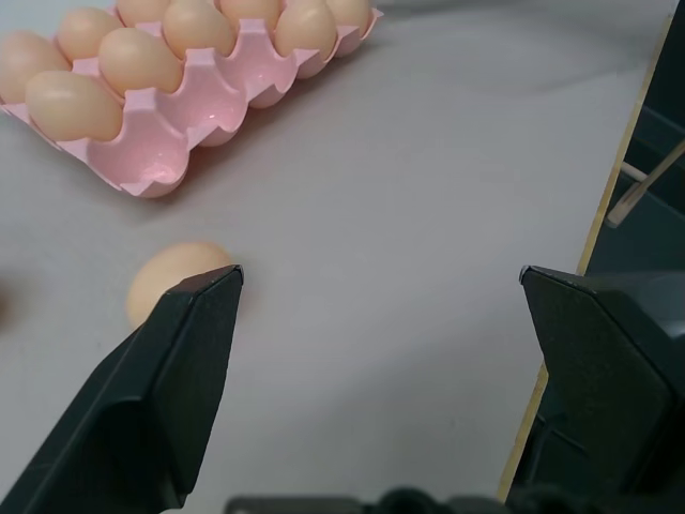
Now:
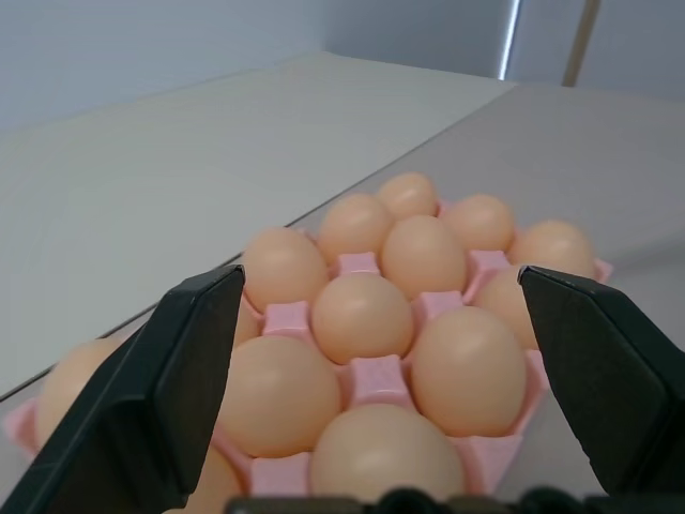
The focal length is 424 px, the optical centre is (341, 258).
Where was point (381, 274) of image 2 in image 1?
[219, 12]
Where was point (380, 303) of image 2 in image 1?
[204, 18]
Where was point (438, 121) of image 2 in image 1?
out of view
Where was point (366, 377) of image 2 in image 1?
[193, 59]
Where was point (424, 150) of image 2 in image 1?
out of view
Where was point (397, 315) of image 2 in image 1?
[216, 27]
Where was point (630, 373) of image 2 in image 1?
on the gripper
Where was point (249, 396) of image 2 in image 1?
[119, 59]
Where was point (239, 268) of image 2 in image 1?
on the gripper
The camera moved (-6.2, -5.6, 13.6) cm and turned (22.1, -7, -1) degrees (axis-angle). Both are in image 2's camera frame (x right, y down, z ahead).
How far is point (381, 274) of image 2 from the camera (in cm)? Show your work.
Match in image 1: (219, 12)
Lens distortion: small
Corrected for the turn = (219, 12) rotated by (-22.1, 7, 1) degrees = (288, 200)
Shift in x = 288 − 381 = -93 px
Pixels from centre = 288 − 341 = -53 px
Depth = (focal length × move right − pixels from centre × move ahead) ÷ shift = (424 × (-6.2) − (-53) × 13.6) ÷ (-93) = (-2628.8 − (-720.8)) ÷ (-93) = -1908 ÷ (-93) = 20.5 cm
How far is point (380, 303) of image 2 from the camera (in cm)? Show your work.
Match in image 1: (204, 18)
Lens distortion: small
Corrected for the turn = (204, 18) rotated by (-22.1, 7, 1) degrees = (275, 205)
Shift in x = 275 − 380 = -105 px
Pixels from centre = 275 − 341 = -66 px
Depth = (focal length × move right − pixels from centre × move ahead) ÷ shift = (424 × (-6.2) − (-66) × 13.6) ÷ (-105) = (-2628.8 − (-897.6)) ÷ (-105) = -1731.2 ÷ (-105) = 16.5 cm
